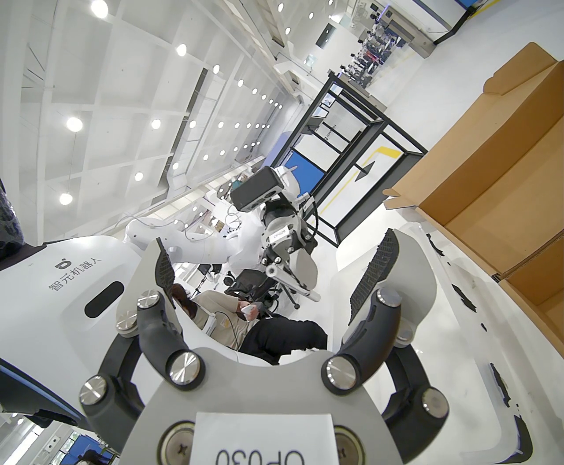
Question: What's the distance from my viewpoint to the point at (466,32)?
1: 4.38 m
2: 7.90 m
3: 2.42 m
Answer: 3

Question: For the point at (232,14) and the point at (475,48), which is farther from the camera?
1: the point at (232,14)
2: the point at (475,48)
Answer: 1

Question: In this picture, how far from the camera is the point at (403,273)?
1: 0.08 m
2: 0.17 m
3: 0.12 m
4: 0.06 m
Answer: 1

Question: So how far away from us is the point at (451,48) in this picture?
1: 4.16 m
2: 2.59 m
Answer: 2

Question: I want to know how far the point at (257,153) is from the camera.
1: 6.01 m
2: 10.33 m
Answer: 1

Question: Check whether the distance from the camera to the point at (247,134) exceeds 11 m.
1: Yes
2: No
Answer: 2

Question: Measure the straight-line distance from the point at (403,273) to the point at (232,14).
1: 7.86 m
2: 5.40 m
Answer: 2

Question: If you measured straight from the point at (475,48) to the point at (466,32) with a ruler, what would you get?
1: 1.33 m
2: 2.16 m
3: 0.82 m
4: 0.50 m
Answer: 3

